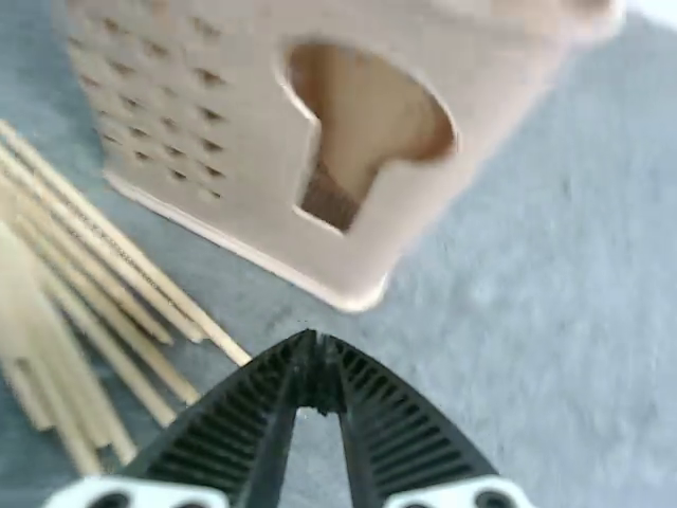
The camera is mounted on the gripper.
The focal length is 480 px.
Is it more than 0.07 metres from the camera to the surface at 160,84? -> yes
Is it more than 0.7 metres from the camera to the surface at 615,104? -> no
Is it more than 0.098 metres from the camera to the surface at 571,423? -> yes
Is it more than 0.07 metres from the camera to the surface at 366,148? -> yes
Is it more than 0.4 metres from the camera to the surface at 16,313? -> no
